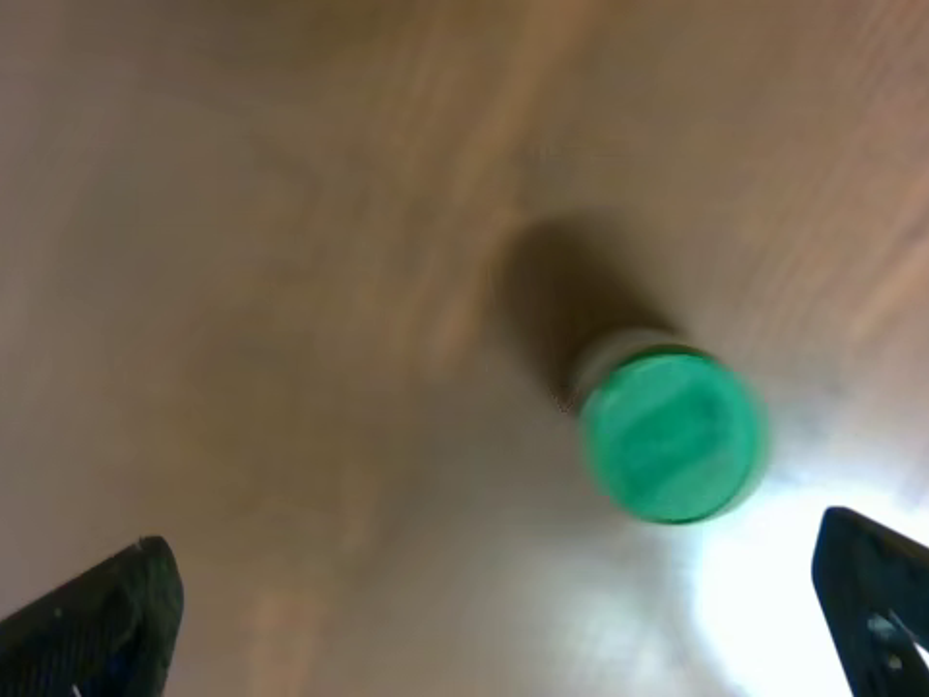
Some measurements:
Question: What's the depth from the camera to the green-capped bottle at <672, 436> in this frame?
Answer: That's 23.7 centimetres.

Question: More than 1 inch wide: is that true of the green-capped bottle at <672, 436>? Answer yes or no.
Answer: Yes.

